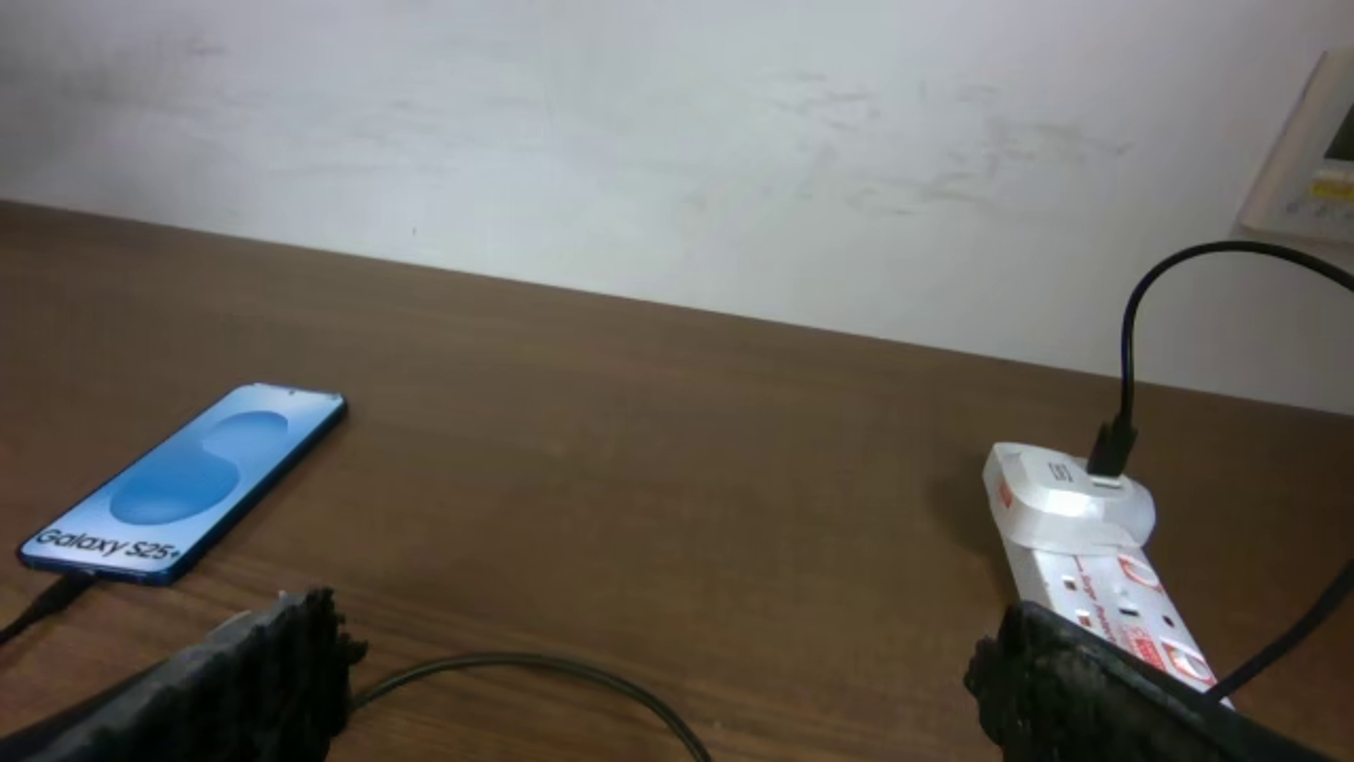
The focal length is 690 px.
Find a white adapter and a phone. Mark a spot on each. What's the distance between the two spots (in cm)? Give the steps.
White adapter: at (1073, 517), depth ≈ 33.1 cm
Phone: at (134, 536), depth ≈ 31.5 cm
Gap across the image ≈ 44.4 cm
Depth gap = 33.1 - 31.5 = 1.6 cm
Straight-line distance = √(gap across the image² + depth gap²) = √(44.4² + 1.6²) = 44.4 cm
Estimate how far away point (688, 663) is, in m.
0.294
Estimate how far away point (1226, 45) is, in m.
0.464
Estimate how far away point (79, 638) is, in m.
0.277
